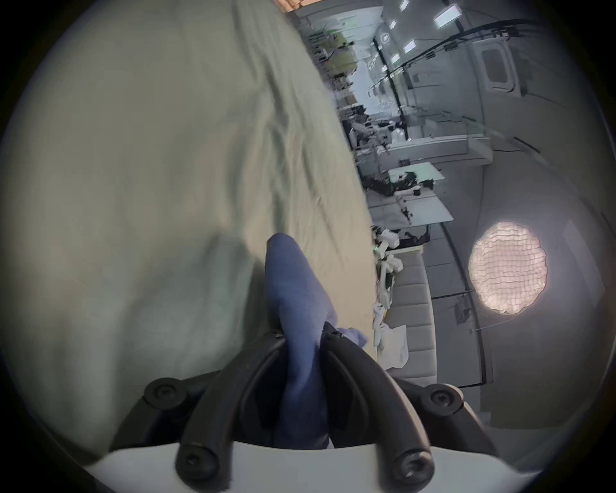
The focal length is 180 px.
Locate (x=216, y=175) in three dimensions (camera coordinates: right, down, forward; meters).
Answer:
(-0.064, -0.050, 0.110)

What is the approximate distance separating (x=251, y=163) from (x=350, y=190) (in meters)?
0.51

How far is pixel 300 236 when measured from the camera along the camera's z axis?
0.21 meters

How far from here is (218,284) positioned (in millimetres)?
105

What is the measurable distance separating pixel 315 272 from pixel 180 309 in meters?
0.18

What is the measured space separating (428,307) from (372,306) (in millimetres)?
583

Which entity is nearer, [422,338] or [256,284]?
[256,284]

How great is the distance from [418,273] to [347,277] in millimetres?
1090

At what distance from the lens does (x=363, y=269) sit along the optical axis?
61.7 centimetres

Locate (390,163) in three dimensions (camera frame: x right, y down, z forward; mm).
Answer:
(2700, -2776, 5213)

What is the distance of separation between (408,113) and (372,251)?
24.688 feet

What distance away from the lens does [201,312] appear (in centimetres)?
9.0

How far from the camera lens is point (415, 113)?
5007 millimetres

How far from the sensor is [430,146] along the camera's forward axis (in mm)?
4473

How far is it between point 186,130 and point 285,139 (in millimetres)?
144

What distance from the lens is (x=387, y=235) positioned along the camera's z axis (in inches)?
43.68

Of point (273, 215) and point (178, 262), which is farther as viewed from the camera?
point (273, 215)

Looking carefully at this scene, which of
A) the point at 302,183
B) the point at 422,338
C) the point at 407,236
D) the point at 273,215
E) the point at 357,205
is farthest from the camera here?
the point at 407,236

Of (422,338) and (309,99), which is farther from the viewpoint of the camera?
(422,338)

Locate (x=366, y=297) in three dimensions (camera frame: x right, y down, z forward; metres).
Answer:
(0.212, 0.182, 0.623)

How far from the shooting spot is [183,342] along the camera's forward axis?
75mm

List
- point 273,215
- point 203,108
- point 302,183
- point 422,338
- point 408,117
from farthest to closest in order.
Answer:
point 408,117 → point 422,338 → point 302,183 → point 273,215 → point 203,108

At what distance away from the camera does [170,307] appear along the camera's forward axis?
73 mm
